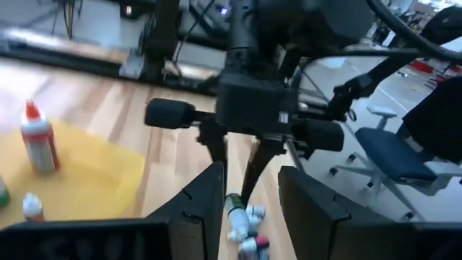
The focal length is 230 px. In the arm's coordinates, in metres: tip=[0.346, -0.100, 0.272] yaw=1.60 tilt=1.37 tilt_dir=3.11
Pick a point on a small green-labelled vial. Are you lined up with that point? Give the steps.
Small green-labelled vial: pixel (3, 191)
Going straight down, the gripper lands: below the image
Error right in the image ≈ -0.248 m
Error up in the image ≈ 0.130 m
Image right, in the arm's axes = (cos(yaw), sin(yaw)) = (cos(1.60), sin(1.60)) = (-0.029, 1.000)
Image up, in the arm's axes = (-sin(yaw), cos(yaw)) = (-1.000, -0.029)
Move = error right · image right + error up · image up = -0.248 · (-0.029, 1.000) + 0.130 · (-1.000, -0.029) = (-0.123, -0.252) m
Goal = tip + move = (0.346, -0.100) + (-0.123, -0.252) = (0.223, -0.352) m
Distance to move = √((-0.123)² + (-0.252)²) = 0.280 m
Lined up (within 0.02 m)? 0.280 ≥ 0.02, so no
